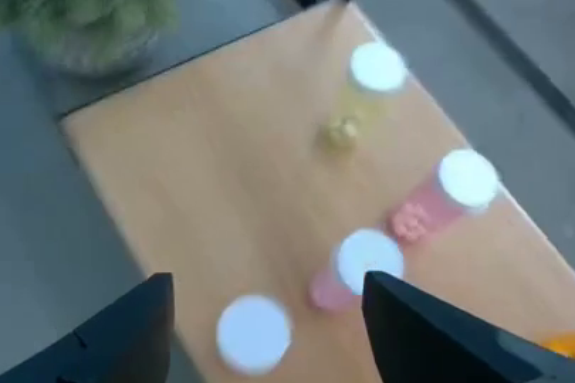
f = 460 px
Prompt: Would a gripper starting at the right edge of the image have more or less risk of hitting the pink bottle @ (457, 192) than one at the left edge? Answer in JSON.
Response: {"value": "more"}

Prompt: Would you disagree or agree that, from the camera's view, the pink bottle @ (457, 192) is not on the gripper's right? Answer in JSON.
Response: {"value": "disagree"}

Prompt: Which side of the yellow-green medicine bottle @ (375, 78), right or left, should a spoon go if it must sit between the yellow-green medicine bottle @ (375, 78) and the white cap @ (253, 326) in the picture? Answer in JSON.
Response: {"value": "left"}

Prompt: Sweeping across the image from its right edge, which of the white cap @ (253, 326) or the yellow-green medicine bottle @ (375, 78) would the gripper draw level with first? Answer in JSON.
Response: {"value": "the yellow-green medicine bottle"}

